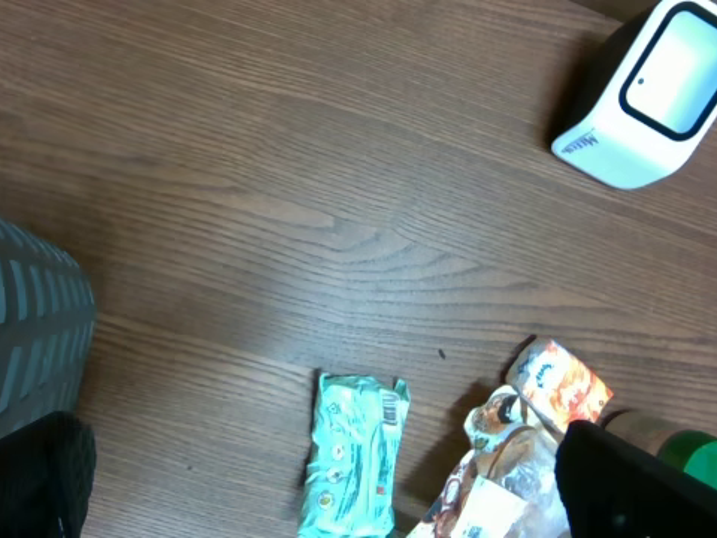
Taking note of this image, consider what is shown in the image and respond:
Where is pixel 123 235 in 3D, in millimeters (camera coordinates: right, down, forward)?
(-180, -26, 357)

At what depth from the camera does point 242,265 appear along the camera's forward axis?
1.239 feet

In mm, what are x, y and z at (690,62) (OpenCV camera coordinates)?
(247, -155, 381)

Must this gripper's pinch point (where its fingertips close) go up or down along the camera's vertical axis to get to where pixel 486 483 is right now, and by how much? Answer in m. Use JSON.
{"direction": "down", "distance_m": 0.125}

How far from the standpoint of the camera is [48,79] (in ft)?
1.145

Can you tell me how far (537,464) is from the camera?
38.4cm

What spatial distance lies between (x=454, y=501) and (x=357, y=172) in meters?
0.264

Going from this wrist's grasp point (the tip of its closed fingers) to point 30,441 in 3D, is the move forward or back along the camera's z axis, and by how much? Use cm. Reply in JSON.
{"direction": "back", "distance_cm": 1.9}

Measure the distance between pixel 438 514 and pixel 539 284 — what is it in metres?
0.208

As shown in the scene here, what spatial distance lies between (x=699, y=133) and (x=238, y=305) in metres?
0.382

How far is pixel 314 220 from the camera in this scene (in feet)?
1.287

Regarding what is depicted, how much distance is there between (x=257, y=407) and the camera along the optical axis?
1.235ft

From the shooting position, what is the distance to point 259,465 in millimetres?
375

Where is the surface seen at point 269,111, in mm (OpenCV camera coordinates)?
(-72, -127, 387)

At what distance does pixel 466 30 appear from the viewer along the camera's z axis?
429 mm

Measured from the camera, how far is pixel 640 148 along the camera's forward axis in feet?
1.296

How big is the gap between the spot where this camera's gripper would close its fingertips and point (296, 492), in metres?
0.323

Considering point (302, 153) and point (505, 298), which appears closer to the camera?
point (302, 153)

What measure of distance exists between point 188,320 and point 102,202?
0.112 meters

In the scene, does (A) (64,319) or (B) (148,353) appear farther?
(B) (148,353)

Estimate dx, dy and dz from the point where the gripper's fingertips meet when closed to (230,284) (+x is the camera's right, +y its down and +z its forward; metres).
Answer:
(-0.092, -0.022, 0.280)

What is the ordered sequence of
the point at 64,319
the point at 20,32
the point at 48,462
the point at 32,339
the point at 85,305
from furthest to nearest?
the point at 20,32 → the point at 85,305 → the point at 64,319 → the point at 32,339 → the point at 48,462

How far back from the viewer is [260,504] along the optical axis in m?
0.374

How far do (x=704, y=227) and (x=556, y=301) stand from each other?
168 millimetres

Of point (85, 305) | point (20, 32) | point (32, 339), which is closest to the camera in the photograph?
point (32, 339)

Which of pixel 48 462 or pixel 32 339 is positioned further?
pixel 32 339

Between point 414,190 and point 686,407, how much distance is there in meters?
0.322
